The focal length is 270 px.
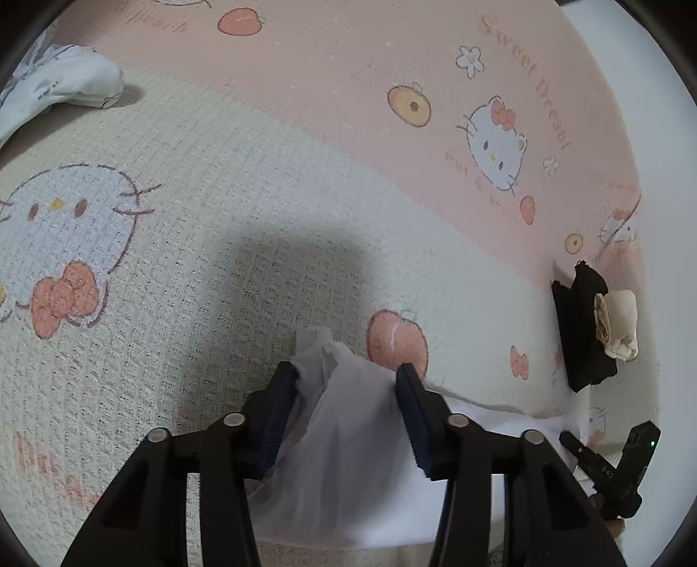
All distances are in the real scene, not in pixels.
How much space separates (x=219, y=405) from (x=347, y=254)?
0.12 meters

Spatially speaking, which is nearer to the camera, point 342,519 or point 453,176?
point 342,519

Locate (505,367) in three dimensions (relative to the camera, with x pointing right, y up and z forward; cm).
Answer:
(16.6, -7.4, 23.6)

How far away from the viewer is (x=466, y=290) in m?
0.24

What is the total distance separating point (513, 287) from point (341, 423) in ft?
1.00

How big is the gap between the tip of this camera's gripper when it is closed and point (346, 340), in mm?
24

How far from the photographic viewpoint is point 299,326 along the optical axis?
0.462 feet

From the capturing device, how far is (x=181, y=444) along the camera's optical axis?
6.3 cm

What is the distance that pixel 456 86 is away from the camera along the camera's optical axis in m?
0.28

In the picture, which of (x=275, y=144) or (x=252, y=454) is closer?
(x=252, y=454)

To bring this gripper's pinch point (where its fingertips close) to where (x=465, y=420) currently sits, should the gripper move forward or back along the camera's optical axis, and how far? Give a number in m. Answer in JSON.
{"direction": "back", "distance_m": 0.058}

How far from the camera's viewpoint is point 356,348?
0.507 feet

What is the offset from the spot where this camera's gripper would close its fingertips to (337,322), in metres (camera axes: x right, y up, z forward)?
(-0.005, 0.019, 0.023)

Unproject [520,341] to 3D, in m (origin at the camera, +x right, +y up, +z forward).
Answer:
(0.212, -0.055, 0.272)

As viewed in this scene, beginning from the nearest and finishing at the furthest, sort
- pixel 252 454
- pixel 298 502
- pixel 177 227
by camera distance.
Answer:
pixel 252 454 < pixel 298 502 < pixel 177 227

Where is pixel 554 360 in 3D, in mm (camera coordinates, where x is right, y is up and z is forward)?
(342, -105, 331)

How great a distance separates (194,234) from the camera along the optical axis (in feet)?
0.41

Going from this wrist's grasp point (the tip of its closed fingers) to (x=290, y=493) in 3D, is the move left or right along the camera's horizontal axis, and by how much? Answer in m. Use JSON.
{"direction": "left", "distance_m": 0.023}

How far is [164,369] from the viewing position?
0.322 ft

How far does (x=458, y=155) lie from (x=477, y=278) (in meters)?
0.20

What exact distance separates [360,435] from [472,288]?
0.19 metres

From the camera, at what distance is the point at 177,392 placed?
9.8 centimetres

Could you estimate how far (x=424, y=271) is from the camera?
0.694 ft

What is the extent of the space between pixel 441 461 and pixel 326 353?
7.1 cm

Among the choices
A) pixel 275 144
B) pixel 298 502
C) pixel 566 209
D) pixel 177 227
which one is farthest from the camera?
pixel 566 209

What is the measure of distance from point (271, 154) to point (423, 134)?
228 millimetres
